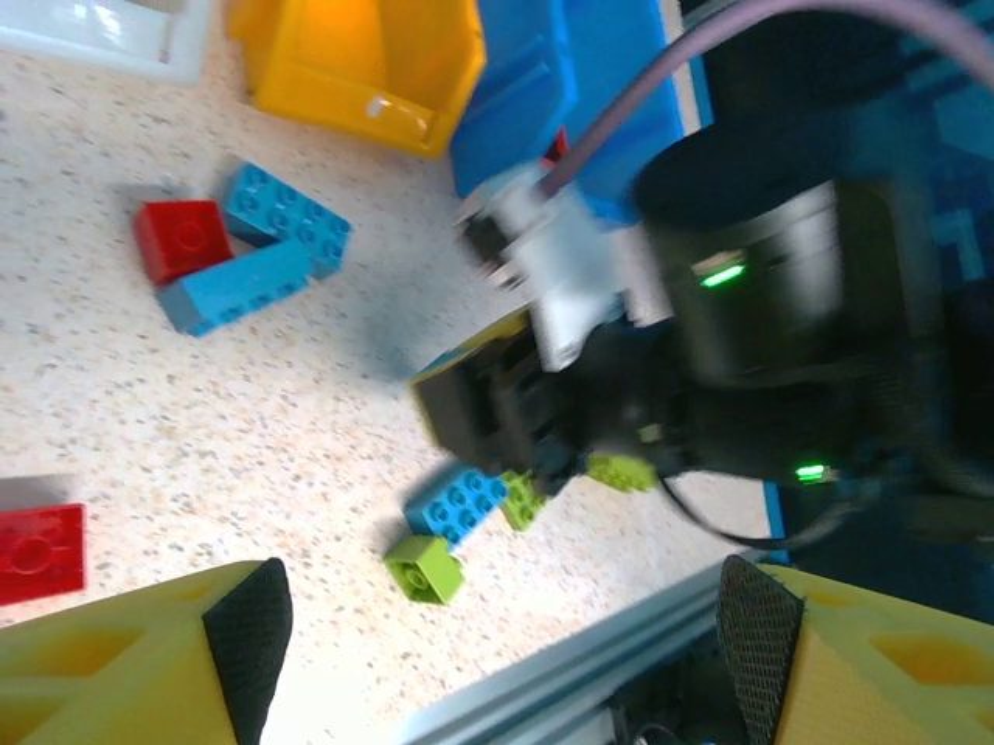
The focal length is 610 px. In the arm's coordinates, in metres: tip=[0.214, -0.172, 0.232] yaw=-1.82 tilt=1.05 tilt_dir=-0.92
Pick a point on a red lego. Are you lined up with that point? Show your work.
Red lego: at (42, 562)
Going straight down, the gripper lands at: (105, 560)
Gap right in the image: about -0.025 m
Gap up in the image: about 0.000 m
Image right, in the arm's axes = (cos(yaw), sin(yaw)) = (cos(-1.82), sin(-1.82)) = (-0.247, -0.969)
Image up, in the arm's axes = (-sin(yaw), cos(yaw)) = (0.969, -0.247)
Move = gap right * image right + gap up * image up = -0.025 * (-0.247, -0.969) + 0.000 * (0.969, -0.247) = (0.006, 0.024) m
Target = tip + move = (0.214, -0.172) + (0.006, 0.024) = (0.220, -0.148) m
Distance to move = sqrt(0.006^2 + 0.024^2) = 0.025 m
Lined up (within 0.02 m)? 0.025 >= 0.02, so no
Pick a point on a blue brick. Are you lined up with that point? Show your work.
Blue brick: at (205, 301)
Going straight down, the gripper lands at: (105, 560)
Gap right in the image: about 0.014 m
Gap up in the image: about 0.108 m
Image right, in the arm's axes = (cos(yaw), sin(yaw)) = (cos(-1.82), sin(-1.82)) = (-0.247, -0.969)
Image up, in the arm's axes = (-sin(yaw), cos(yaw)) = (0.969, -0.247)
Move = gap right * image right + gap up * image up = 0.014 * (-0.247, -0.969) + 0.108 * (0.969, -0.247) = (0.101, -0.040) m
Target = tip + move = (0.214, -0.172) + (0.101, -0.040) = (0.315, -0.212) m
Distance to move = sqrt(0.101^2 + (-0.040)^2) = 0.109 m
Lined up (within 0.02 m)? 0.109 >= 0.02, so no
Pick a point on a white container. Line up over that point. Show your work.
White container: at (152, 39)
Going straight down, the gripper lands at: (105, 560)
Gap right in the image: about -0.026 m (measured in the arm's xy plane; from this camera angle, the point appears right of the landing spot)
Gap up in the image: about 0.213 m
Image right, in the arm's axes = (cos(yaw), sin(yaw)) = (cos(-1.82), sin(-1.82)) = (-0.247, -0.969)
Image up, in the arm's axes = (-sin(yaw), cos(yaw)) = (0.969, -0.247)
Move = gap right * image right + gap up * image up = -0.026 * (-0.247, -0.969) + 0.213 * (0.969, -0.247) = (0.213, -0.027) m
Target = tip + move = (0.214, -0.172) + (0.213, -0.027) = (0.427, -0.199) m
Distance to move = sqrt(0.213^2 + (-0.027)^2) = 0.215 m
Lined up to begin with (within 0.02 m)? 0.215 >= 0.02, so no
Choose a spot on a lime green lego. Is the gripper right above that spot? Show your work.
Lime green lego: at (420, 562)
Going straight down, the gripper lands at: (105, 560)
Gap right in the image: about 0.138 m
Gap up in the image: about -0.001 m
Image right, in the arm's axes = (cos(yaw), sin(yaw)) = (cos(-1.82), sin(-1.82)) = (-0.247, -0.969)
Image up, in the arm's axes = (-sin(yaw), cos(yaw)) = (0.969, -0.247)
Move = gap right * image right + gap up * image up = 0.138 * (-0.247, -0.969) + (-0.001) * (0.969, -0.247) = (-0.035, -0.133) m
Target = tip + move = (0.214, -0.172) + (-0.035, -0.133) = (0.179, -0.305) m
Distance to move = sqrt((-0.035)^2 + (-0.133)^2) = 0.138 m
Lined up (within 0.02 m)? 0.138 >= 0.02, so no
